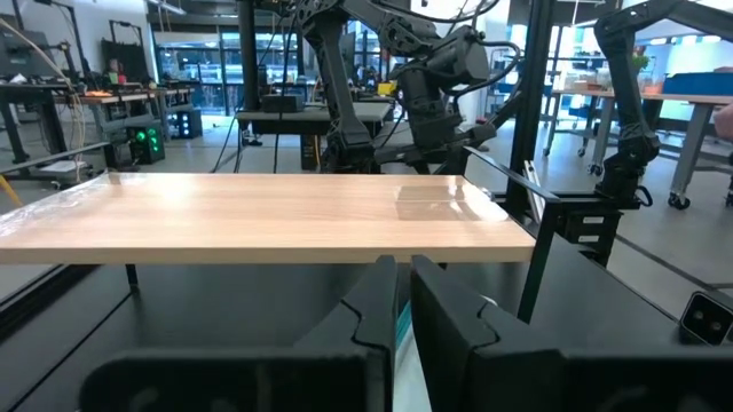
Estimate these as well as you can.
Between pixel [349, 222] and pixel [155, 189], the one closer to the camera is pixel [349, 222].
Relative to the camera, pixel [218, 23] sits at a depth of 4124 mm.
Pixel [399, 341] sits 351 mm from the camera.
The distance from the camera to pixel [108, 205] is 305 mm.
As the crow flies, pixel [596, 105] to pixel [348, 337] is 4858 mm.
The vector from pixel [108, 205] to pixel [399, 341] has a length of 281 mm.
